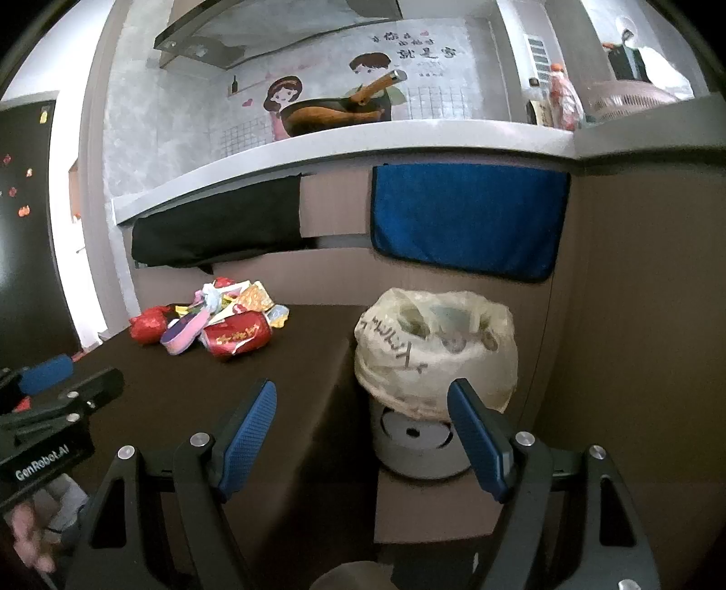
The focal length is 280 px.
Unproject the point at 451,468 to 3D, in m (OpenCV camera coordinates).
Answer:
(0.155, 0.274, 0.404)

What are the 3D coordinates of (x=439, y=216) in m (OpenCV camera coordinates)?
(0.141, -0.165, 0.473)

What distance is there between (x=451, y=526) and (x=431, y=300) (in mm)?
416

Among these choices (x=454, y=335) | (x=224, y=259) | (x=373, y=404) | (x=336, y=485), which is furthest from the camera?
(x=224, y=259)

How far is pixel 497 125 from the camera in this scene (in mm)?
362

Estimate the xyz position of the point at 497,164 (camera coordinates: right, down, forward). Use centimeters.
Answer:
(24.7, -25.9, 41.3)

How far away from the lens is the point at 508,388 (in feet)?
1.17

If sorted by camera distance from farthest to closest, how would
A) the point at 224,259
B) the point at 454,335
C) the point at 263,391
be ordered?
the point at 224,259
the point at 454,335
the point at 263,391

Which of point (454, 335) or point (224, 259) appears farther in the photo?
point (224, 259)

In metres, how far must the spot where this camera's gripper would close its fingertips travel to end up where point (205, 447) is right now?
0.08

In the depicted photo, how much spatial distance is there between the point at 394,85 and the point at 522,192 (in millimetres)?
791

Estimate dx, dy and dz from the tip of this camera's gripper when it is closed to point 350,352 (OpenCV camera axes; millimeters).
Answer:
(-16, 32, 296)

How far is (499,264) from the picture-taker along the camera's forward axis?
18.63 inches

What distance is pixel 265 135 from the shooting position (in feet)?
3.38

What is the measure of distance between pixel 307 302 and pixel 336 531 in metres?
0.47

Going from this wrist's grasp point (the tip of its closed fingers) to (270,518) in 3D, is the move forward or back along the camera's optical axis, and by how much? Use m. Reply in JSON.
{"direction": "forward", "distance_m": 0.035}

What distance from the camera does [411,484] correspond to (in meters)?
0.43

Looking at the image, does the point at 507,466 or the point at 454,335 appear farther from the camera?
the point at 454,335

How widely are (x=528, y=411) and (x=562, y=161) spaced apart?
591 millimetres

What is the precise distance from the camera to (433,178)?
451 millimetres

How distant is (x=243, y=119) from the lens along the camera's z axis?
101.4cm

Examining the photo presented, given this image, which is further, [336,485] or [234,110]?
[234,110]

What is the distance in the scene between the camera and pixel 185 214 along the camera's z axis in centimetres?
60.1

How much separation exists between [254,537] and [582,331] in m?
0.58

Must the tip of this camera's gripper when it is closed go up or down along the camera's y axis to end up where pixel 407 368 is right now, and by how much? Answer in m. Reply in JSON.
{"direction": "down", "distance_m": 0.040}

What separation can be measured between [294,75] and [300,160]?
2.816ft

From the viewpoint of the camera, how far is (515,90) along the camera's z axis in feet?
2.06
